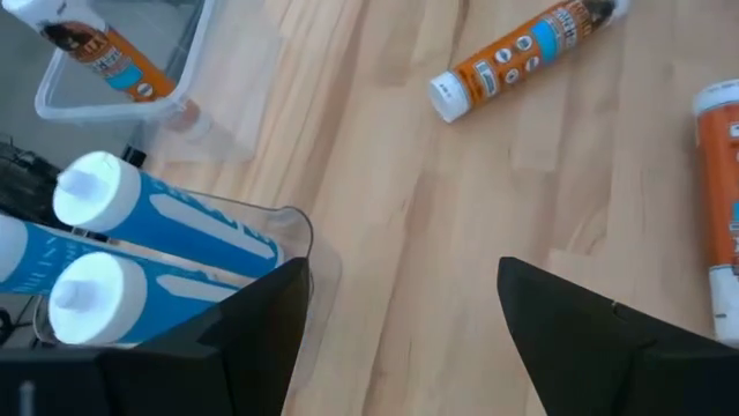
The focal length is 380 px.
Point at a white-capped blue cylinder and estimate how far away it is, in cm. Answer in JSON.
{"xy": [117, 202], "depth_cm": 21.6}
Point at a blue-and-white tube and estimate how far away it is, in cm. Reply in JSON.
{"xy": [39, 249], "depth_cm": 24.6}
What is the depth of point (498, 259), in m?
0.364
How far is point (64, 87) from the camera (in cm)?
39.4
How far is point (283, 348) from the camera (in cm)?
8.4
